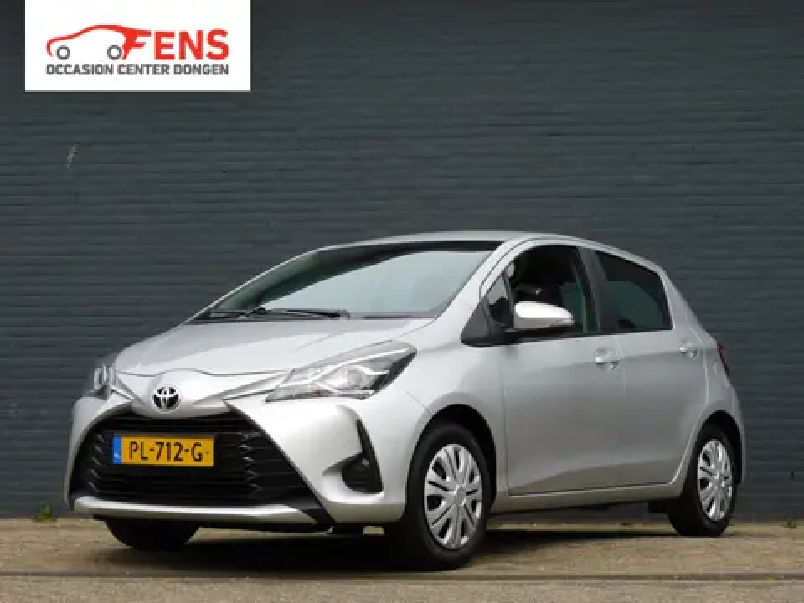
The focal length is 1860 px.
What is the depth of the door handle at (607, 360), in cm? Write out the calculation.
Edges: (594, 358), (621, 358)
Actual span ≈ 12.3 cm
Span in the image = 621 - 594 = 27 px
Distance from the camera = focal length · actual span / span in the image = 1860 · 12.3 / 27 = 847.3 cm
